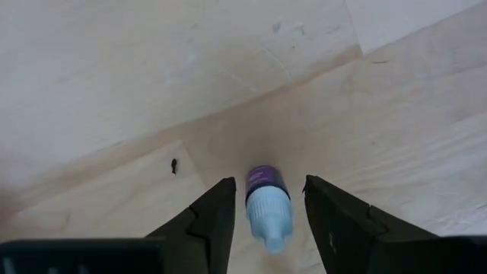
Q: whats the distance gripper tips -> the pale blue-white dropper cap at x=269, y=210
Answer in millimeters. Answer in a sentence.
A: The pale blue-white dropper cap at x=269, y=210 is located 31 millimeters from the end effector's fingertips.
